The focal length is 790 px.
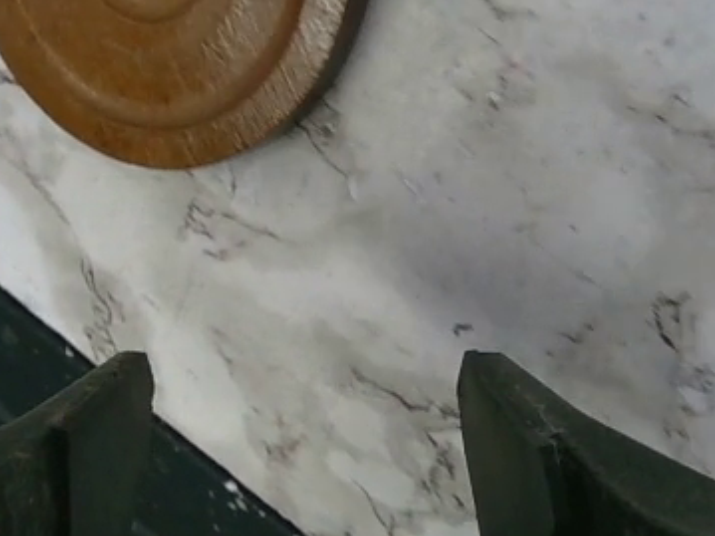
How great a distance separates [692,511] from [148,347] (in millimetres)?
187

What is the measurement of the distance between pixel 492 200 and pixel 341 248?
0.134 ft

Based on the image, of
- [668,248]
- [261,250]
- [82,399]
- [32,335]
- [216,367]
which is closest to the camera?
[82,399]

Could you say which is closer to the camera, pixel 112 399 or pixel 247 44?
pixel 112 399

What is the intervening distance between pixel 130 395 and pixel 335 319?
80 mm

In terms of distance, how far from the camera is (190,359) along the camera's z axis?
0.755 ft

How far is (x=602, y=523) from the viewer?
0.247ft

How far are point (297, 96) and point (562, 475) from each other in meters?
0.11

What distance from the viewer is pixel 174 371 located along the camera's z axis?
9.23 inches

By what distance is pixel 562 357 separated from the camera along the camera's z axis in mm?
182

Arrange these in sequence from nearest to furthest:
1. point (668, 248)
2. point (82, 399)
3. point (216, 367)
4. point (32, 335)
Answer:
point (82, 399) < point (668, 248) < point (216, 367) < point (32, 335)

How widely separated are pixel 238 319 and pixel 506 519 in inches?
4.71

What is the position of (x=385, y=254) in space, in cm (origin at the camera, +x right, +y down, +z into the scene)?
(0.7, -0.3, 19.1)

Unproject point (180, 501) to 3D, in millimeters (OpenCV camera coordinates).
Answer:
(-58, 76, 255)

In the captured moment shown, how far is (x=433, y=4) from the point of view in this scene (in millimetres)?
166

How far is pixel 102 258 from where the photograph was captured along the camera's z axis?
0.23 m

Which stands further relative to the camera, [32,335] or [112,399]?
[32,335]

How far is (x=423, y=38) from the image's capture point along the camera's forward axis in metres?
0.17

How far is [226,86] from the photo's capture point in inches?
7.07

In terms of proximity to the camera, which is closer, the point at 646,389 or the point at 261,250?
the point at 646,389

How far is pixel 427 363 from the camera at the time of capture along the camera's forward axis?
198 mm

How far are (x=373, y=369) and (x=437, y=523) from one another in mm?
48

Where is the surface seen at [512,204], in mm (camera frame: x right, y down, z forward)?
(34, -14, 174)
